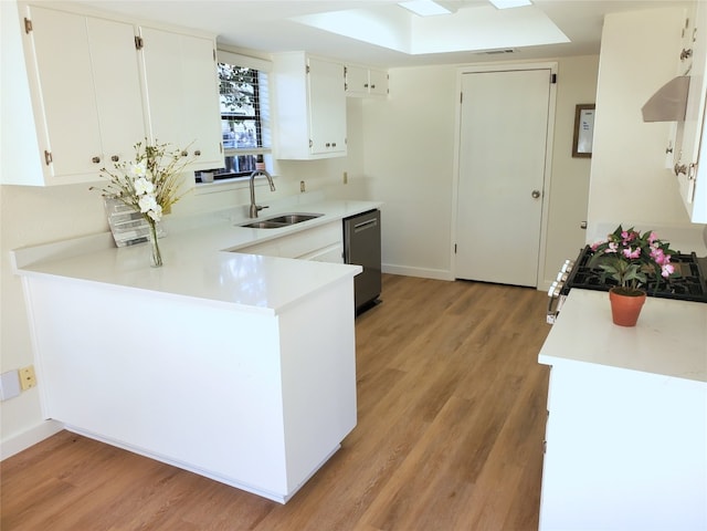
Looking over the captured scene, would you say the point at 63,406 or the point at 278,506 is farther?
the point at 63,406

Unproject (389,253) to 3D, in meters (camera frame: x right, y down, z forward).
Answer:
(0.39, -0.13, 5.83)

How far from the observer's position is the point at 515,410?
2.96 meters

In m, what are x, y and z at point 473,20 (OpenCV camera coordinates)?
(0.93, -1.91, 4.17)

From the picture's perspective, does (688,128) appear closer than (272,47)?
Yes

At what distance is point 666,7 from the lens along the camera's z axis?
9.04 feet

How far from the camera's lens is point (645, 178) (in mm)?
2992

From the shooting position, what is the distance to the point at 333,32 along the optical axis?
3.32 m

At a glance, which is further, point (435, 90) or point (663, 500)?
point (435, 90)

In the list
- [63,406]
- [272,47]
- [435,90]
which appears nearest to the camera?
[63,406]

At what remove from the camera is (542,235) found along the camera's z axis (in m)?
5.04

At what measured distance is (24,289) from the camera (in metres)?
2.61

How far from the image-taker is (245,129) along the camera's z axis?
13.2 feet

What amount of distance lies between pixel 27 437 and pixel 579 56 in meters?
4.83

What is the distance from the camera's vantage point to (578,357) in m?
1.55

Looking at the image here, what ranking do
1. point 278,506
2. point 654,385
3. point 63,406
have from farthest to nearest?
1. point 63,406
2. point 278,506
3. point 654,385

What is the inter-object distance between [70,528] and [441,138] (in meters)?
4.39

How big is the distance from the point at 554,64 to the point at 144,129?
3565mm

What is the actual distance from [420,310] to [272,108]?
2.07 m

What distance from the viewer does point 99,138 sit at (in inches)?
100

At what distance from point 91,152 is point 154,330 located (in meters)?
0.90

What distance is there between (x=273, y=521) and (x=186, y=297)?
97 cm

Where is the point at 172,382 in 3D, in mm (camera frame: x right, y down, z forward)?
(-789, 509, 2338)
